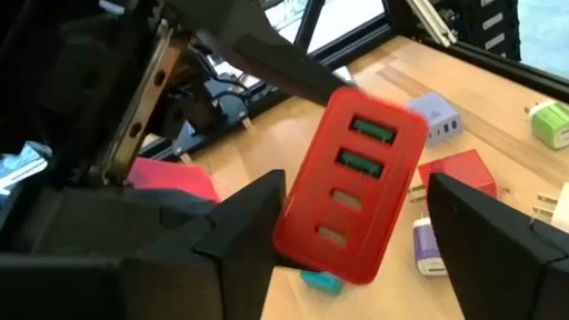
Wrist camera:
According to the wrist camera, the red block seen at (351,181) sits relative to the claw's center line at 1 cm up.
